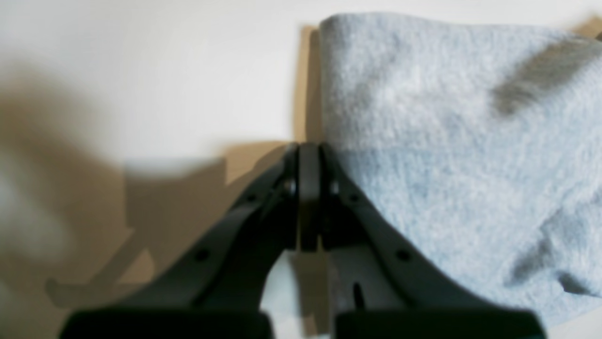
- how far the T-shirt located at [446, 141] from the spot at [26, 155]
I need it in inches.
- 7.8 inches
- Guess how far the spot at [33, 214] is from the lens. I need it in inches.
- 5.0 inches
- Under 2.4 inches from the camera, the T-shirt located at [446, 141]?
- no
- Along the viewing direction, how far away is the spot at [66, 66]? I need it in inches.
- 4.3 inches
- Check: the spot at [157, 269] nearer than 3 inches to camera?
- no
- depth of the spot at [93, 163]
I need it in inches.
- 4.8 inches
